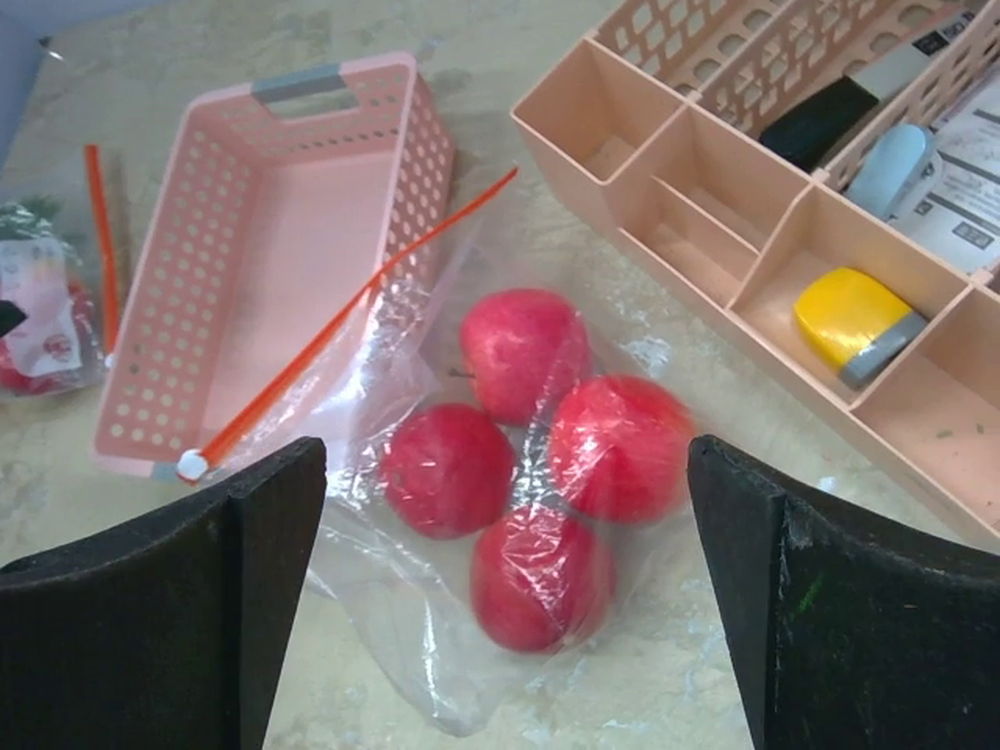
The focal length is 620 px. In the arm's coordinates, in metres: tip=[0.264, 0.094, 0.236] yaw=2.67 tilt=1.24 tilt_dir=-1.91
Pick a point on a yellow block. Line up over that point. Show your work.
Yellow block: pixel (852, 313)
Where the gripper would land: (636, 519)
Offset right in the image: about 0.113 m
Offset up in the image: about 0.095 m
Image right, in the arm's axes = (cos(yaw), sin(yaw)) = (cos(2.67), sin(2.67)) = (-0.891, 0.454)
Image up, in the arm's axes = (-sin(yaw), cos(yaw)) = (-0.454, -0.891)
Move = offset right * image right + offset up * image up = 0.113 * (-0.891, 0.454) + 0.095 * (-0.454, -0.891) = (-0.144, -0.033) m
New position = tip + move = (0.264, 0.094) + (-0.144, -0.033) = (0.120, 0.061) m
Distance to move = sqrt((-0.144)^2 + (-0.033)^2) = 0.148 m
Lined up to begin with (within 0.02 m)? 0.148 >= 0.02, so no
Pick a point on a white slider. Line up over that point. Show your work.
White slider: pixel (191, 464)
Where the gripper would land: (636, 519)
Offset right in the image: about -0.244 m
Offset up in the image: about 0.036 m
Image right, in the arm's axes = (cos(yaw), sin(yaw)) = (cos(2.67), sin(2.67)) = (-0.891, 0.454)
Image up, in the arm's axes = (-sin(yaw), cos(yaw)) = (-0.454, -0.891)
Move = offset right * image right + offset up * image up = -0.244 * (-0.891, 0.454) + 0.036 * (-0.454, -0.891) = (0.201, -0.143) m
New position = tip + move = (0.264, 0.094) + (0.201, -0.143) = (0.465, -0.049) m
Distance to move = sqrt(0.201^2 + (-0.143)^2) = 0.247 m
Lined up to begin with (within 0.02 m)? 0.247 >= 0.02, so no
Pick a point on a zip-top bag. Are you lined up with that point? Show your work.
Zip-top bag: pixel (367, 563)
Where the gripper would land: (636, 519)
Offset right in the image: about -0.137 m
Offset up in the image: about -0.019 m
Image right, in the arm's axes = (cos(yaw), sin(yaw)) = (cos(2.67), sin(2.67)) = (-0.891, 0.454)
Image up, in the arm's axes = (-sin(yaw), cos(yaw)) = (-0.454, -0.891)
Move = offset right * image right + offset up * image up = -0.137 * (-0.891, 0.454) + (-0.019) * (-0.454, -0.891) = (0.131, -0.045) m
New position = tip + move = (0.264, 0.094) + (0.131, -0.045) = (0.395, 0.049) m
Distance to move = sqrt(0.131^2 + (-0.045)^2) = 0.139 m
Lined up (within 0.02 m)? 0.139 >= 0.02, so no
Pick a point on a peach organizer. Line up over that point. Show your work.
Peach organizer: pixel (703, 235)
Where the gripper would land: (636, 519)
Offset right in the image: about 0.048 m
Offset up in the image: about 0.155 m
Image right, in the arm's axes = (cos(yaw), sin(yaw)) = (cos(2.67), sin(2.67)) = (-0.891, 0.454)
Image up, in the arm's axes = (-sin(yaw), cos(yaw)) = (-0.454, -0.891)
Move = offset right * image right + offset up * image up = 0.048 * (-0.891, 0.454) + 0.155 * (-0.454, -0.891) = (-0.113, -0.116) m
New position = tip + move = (0.264, 0.094) + (-0.113, -0.116) = (0.151, -0.022) m
Distance to move = sqrt((-0.113)^2 + (-0.116)^2) = 0.162 m
Lined up to begin with (within 0.02 m)? 0.162 >= 0.02, so no
